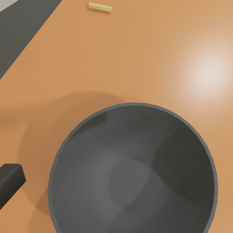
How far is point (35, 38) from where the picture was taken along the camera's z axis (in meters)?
0.298

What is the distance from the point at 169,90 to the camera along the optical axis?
25.8cm

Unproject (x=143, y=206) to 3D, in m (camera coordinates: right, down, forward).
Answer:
(0.027, 0.088, 0.213)

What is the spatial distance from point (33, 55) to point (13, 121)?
86mm

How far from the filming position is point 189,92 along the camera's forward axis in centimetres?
25.6

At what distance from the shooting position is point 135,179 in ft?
0.730

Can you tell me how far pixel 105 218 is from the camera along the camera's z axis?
0.207m

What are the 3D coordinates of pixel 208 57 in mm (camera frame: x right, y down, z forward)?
(120, -77, 271)

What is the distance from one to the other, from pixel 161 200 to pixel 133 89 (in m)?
0.128

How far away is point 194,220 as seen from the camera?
6.92 inches

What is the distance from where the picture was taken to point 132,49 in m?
0.283

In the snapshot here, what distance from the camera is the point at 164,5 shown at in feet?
1.003

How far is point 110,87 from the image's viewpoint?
265 millimetres

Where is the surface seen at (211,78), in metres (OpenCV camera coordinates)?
(0.119, -0.047, 0.260)
